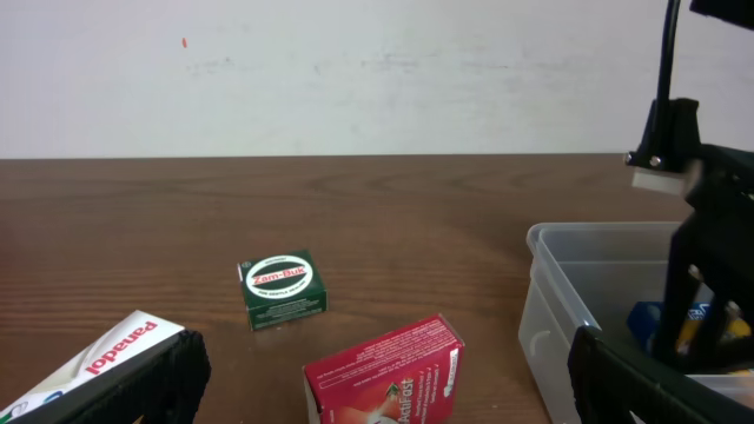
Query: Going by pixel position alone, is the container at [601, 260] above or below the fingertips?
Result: above
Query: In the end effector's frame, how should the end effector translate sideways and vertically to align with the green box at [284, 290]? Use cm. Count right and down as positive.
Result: [-7.8, 12.3]
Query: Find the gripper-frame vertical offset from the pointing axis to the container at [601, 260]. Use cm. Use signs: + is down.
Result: 8.6
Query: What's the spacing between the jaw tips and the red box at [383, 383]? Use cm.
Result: 11.3
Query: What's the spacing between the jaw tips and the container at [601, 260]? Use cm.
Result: 25.3
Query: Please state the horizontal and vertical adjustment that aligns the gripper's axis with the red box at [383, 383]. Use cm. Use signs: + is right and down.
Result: [0.2, 9.2]
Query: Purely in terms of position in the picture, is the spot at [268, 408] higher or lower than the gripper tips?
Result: lower
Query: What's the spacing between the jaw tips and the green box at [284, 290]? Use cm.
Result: 23.4
